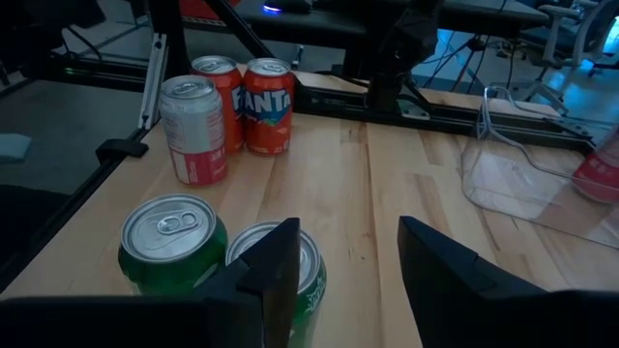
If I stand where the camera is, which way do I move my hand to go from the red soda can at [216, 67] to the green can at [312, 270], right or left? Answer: right
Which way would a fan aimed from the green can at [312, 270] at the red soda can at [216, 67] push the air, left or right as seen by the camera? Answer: left
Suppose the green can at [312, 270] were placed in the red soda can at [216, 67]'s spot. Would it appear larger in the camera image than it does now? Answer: no
